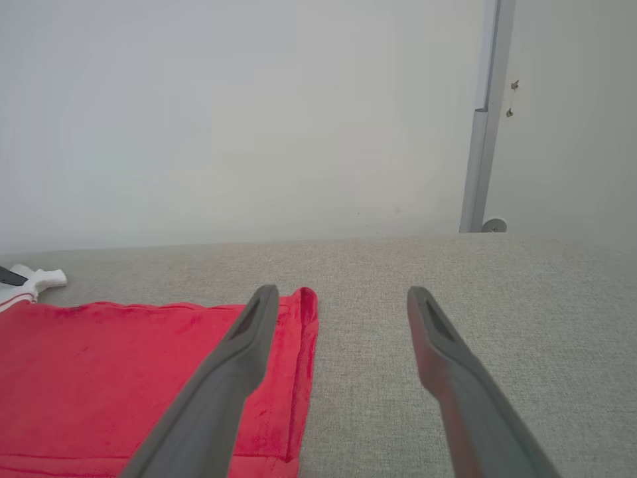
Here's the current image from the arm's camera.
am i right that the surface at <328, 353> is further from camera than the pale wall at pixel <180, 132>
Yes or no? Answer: no
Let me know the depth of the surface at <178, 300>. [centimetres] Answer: About 29.5 centimetres from the camera.
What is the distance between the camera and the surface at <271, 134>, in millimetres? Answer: 477 millimetres, roughly.
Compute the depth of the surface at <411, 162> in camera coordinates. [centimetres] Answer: Approximately 47.9 centimetres.
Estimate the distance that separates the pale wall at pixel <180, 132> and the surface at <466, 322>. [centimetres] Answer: The distance is about 45.6 centimetres.
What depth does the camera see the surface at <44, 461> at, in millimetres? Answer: Somewhere near 191 millimetres.
